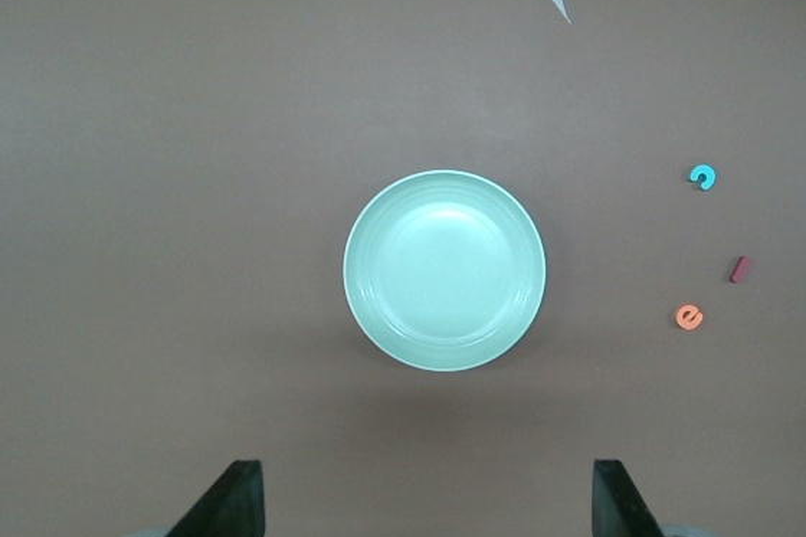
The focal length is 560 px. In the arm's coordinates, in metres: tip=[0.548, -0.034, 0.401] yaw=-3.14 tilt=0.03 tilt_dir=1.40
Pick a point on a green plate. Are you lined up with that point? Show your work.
Green plate: at (442, 268)
Spot straight below the gripper: (457, 275)
Offset right in the picture ~ -0.015 m
Offset up in the picture ~ 0.007 m
Picture right, in the arm's axes = (cos(yaw), sin(yaw)) = (cos(-3.14), sin(-3.14)) = (-1.000, -0.002)
Picture up, in the arm's axes = (-sin(yaw), cos(yaw)) = (0.002, -1.000)
Move = offset right * picture right + offset up * picture up = -0.015 * (-1.000, -0.002) + 0.007 * (0.002, -1.000) = (0.015, -0.007) m
New position = tip + move = (0.548, -0.034) + (0.015, -0.007) = (0.563, -0.041) m
Length of the move = sqrt(0.015**2 + (-0.007)**2) = 0.017 m
Lined up (within 0.02 m)? 0.017 < 0.02, so yes
